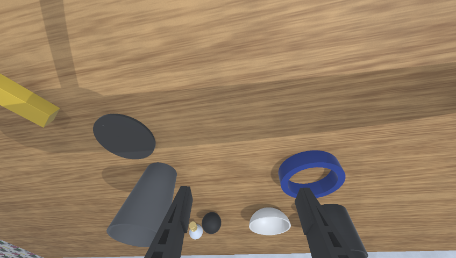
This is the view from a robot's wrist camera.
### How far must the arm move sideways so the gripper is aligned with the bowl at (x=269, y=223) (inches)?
Roughly 3.2 in to the right.

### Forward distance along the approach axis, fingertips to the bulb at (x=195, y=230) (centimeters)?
Something like 11.7 cm.

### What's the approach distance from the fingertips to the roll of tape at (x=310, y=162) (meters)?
The roll of tape at (x=310, y=162) is 0.110 m ahead.

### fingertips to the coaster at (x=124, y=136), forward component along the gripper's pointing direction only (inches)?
5.3 in or so.

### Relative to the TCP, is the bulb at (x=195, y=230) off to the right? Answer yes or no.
No

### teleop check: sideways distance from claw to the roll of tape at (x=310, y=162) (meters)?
My estimate is 0.106 m to the right.

